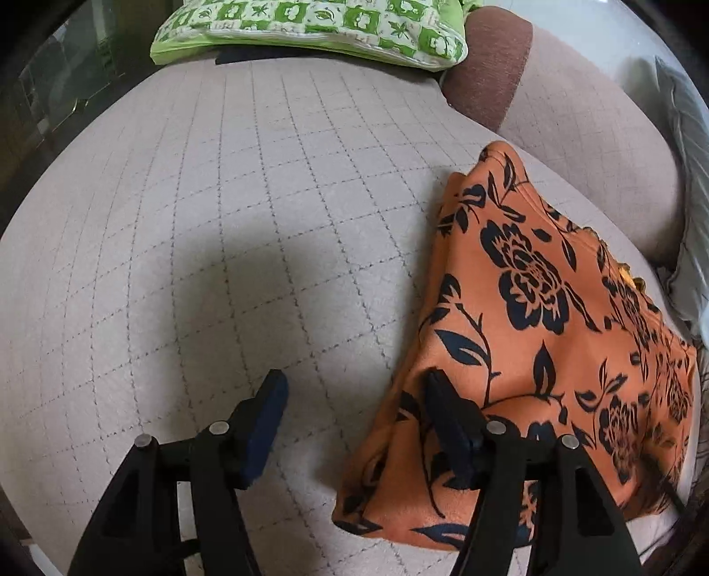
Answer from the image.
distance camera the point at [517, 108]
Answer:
approx. 260 millimetres
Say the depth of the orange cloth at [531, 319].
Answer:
approx. 136 millimetres
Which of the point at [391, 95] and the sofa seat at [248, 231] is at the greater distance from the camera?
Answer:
the point at [391, 95]
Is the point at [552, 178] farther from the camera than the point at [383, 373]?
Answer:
yes
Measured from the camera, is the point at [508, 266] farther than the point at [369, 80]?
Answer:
no
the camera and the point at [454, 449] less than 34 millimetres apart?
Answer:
no
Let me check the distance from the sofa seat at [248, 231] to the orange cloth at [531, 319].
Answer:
approx. 184 millimetres
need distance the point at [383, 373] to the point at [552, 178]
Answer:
approx. 348 millimetres
